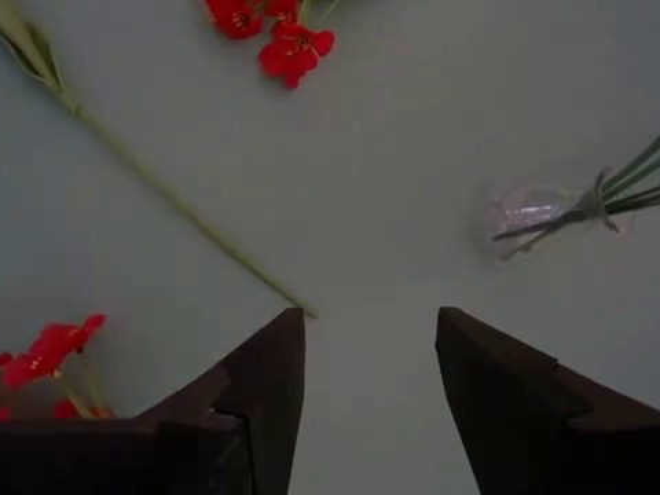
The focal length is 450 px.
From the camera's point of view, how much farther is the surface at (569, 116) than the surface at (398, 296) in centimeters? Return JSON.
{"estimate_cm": 10.3}
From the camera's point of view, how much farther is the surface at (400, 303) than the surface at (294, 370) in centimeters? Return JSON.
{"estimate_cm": 22.6}
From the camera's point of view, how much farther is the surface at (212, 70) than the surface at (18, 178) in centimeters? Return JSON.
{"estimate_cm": 5.1}
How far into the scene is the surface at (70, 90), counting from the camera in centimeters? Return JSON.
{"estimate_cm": 25.0}
